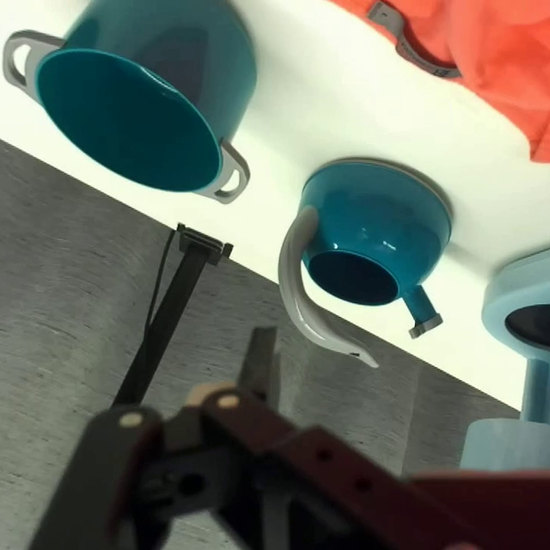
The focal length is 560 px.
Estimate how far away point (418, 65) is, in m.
0.319
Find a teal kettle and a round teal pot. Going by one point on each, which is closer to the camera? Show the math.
Teal kettle: pixel (367, 237), depth ≈ 40.3 cm
Round teal pot: pixel (166, 79), depth ≈ 29.4 cm
Compare the depths: 29.4 < 40.3
Answer: round teal pot
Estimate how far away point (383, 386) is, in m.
0.956
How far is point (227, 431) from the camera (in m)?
0.106
